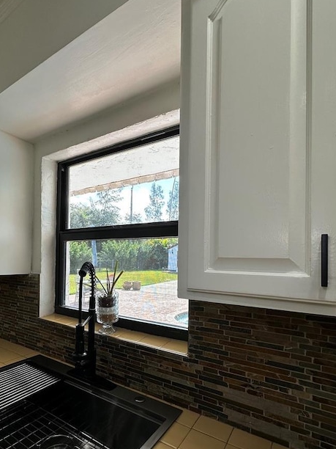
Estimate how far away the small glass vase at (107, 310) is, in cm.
124.9
